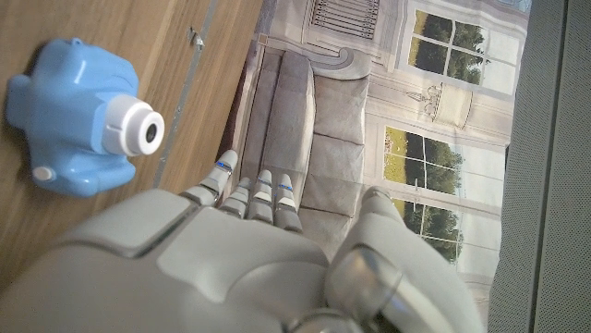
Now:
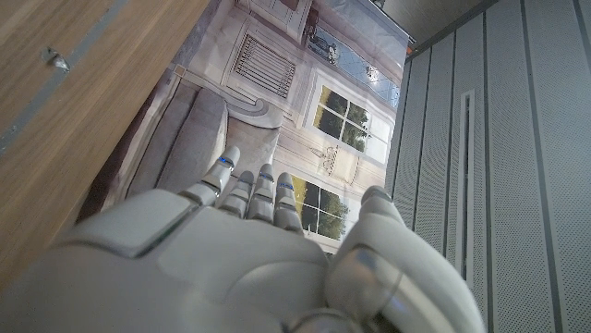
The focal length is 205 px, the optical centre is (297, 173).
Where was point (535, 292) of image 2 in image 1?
out of view
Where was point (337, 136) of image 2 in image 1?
[440, 71]
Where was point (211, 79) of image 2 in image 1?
[292, 39]
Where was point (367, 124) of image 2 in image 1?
[484, 45]
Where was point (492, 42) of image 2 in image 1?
out of view
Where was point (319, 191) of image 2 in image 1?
[423, 140]
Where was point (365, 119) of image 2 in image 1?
[479, 40]
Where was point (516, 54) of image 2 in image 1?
out of view
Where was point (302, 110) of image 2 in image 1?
[393, 48]
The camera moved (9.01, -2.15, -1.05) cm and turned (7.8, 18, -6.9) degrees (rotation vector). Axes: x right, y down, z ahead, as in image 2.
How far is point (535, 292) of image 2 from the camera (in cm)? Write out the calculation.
Match in image 1: out of view, so can't triangulate
Estimated depth: about 76.1 cm
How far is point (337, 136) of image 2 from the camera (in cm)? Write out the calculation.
Match in image 1: (440, 71)
Lens distortion: small, but non-square pixels can throw off triangulation
Estimated depth: about 75.4 cm
